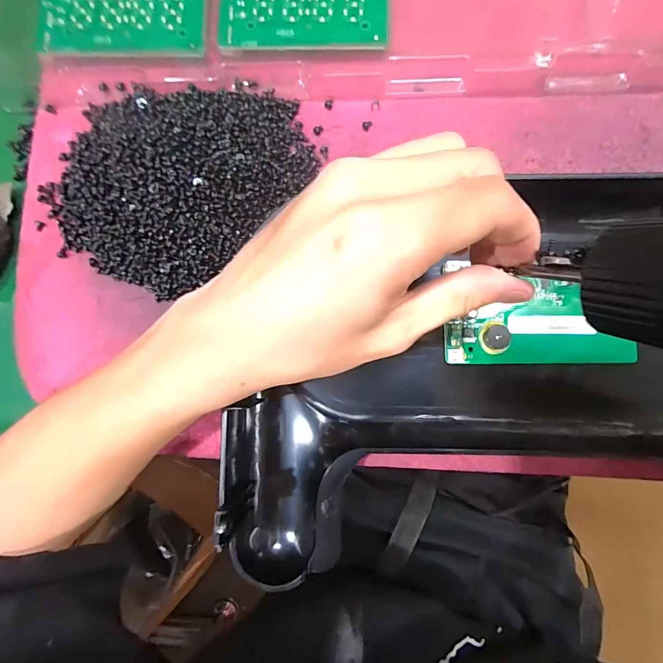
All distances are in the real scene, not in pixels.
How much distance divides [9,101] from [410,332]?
0.310 metres

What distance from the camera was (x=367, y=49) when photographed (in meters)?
0.229

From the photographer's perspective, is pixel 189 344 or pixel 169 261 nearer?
pixel 189 344

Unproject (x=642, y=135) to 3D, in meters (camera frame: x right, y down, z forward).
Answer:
(0.196, -0.124, 0.220)

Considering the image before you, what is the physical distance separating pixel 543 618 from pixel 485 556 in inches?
2.58

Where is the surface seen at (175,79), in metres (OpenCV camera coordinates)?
(-0.095, -0.156, 0.236)

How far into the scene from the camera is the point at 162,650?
24.0 centimetres

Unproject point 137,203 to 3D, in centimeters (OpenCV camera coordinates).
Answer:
(-10.9, -7.4, 22.1)

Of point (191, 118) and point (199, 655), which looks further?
point (199, 655)

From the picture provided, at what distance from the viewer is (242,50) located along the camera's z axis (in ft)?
0.765

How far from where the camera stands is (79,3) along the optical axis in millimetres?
244

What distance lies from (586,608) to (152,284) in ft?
1.428

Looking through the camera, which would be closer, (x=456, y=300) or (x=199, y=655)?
(x=456, y=300)

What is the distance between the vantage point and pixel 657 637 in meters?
0.430

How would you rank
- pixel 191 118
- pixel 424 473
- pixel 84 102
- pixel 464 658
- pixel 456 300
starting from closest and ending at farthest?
1. pixel 456 300
2. pixel 191 118
3. pixel 84 102
4. pixel 464 658
5. pixel 424 473

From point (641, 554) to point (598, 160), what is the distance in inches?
20.34

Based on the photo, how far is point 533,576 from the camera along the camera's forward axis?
35.3 centimetres

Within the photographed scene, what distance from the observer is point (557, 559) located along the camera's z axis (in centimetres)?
35.6

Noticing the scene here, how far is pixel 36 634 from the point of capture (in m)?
0.203

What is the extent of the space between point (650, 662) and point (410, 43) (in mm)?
691

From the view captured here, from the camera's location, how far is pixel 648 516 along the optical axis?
463 millimetres

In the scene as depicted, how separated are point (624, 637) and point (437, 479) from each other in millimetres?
363

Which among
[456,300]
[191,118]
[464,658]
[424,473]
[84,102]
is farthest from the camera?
[424,473]
